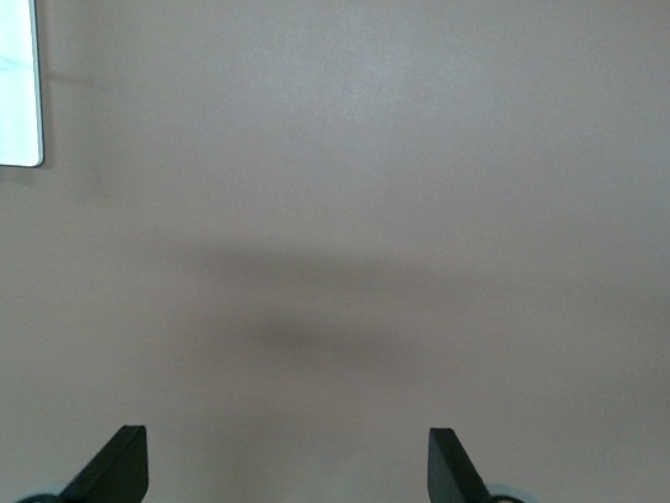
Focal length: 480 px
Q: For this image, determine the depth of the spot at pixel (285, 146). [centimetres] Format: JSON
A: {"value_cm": 51.0}
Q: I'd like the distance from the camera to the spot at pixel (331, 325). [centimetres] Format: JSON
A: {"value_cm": 55.1}
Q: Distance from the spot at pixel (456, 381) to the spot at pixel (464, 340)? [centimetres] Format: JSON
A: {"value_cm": 5.3}
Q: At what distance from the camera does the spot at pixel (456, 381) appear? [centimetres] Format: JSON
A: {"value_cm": 56.2}
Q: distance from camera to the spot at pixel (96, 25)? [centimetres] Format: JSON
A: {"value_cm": 48.7}
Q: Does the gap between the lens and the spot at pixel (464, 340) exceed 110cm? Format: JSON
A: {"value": false}
